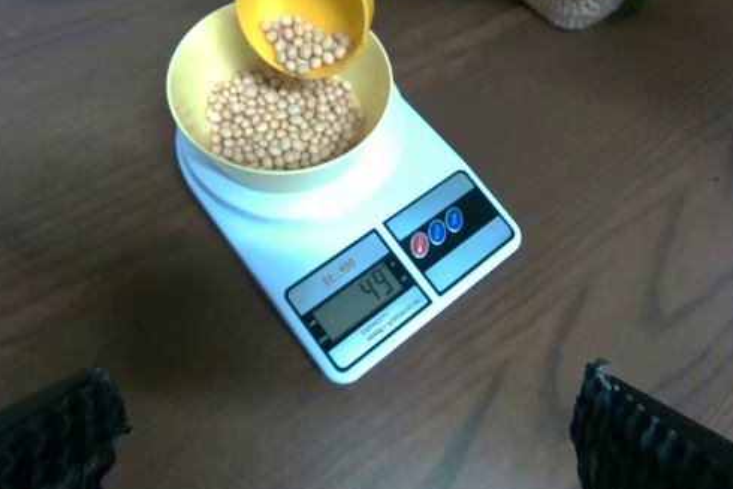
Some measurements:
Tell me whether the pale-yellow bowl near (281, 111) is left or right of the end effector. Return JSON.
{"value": "left"}
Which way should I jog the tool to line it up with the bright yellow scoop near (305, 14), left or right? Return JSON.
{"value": "left"}
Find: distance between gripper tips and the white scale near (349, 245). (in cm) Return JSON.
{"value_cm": 19.2}
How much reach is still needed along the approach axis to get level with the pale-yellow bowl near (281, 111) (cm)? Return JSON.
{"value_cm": 21.9}
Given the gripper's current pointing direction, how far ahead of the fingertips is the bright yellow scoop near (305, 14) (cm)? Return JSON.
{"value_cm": 22.0}
